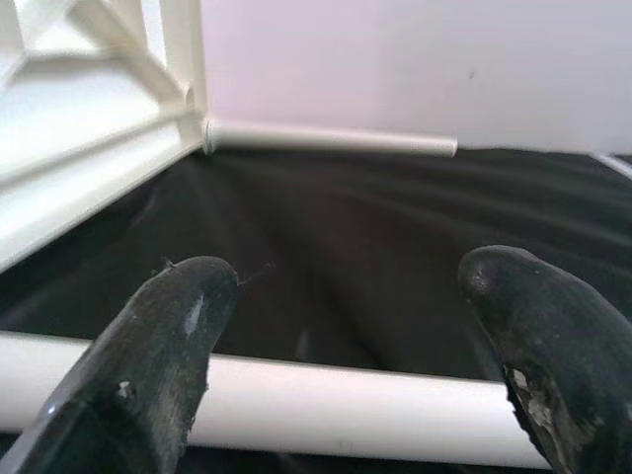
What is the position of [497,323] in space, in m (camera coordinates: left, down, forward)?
(-0.037, 0.019, 0.081)

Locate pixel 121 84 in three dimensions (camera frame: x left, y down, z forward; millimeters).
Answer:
(195, -144, 393)

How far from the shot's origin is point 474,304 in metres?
0.091

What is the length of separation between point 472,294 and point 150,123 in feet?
1.436

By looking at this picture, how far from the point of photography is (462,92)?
23.59 inches

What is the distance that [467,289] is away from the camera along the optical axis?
9.3cm

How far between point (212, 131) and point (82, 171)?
0.765 ft

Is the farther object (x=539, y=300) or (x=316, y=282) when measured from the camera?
(x=316, y=282)

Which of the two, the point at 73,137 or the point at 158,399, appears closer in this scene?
the point at 158,399

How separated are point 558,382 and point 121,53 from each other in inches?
17.41

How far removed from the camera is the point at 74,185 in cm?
33.3

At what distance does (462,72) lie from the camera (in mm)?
589

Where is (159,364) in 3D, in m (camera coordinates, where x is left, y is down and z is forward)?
(0.025, 0.021, 0.061)

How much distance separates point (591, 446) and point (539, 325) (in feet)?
0.061

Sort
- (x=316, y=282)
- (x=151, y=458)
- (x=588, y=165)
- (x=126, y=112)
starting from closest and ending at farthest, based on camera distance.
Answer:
1. (x=151, y=458)
2. (x=316, y=282)
3. (x=126, y=112)
4. (x=588, y=165)

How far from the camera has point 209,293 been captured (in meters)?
0.080

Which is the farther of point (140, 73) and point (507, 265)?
point (140, 73)

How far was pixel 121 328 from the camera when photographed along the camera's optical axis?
63 mm

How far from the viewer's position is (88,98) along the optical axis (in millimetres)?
349

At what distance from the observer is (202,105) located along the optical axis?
0.565 meters

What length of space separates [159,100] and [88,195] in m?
0.165

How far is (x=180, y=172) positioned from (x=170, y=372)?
1.418ft

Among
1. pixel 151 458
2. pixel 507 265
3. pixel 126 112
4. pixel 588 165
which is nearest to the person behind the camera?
pixel 151 458
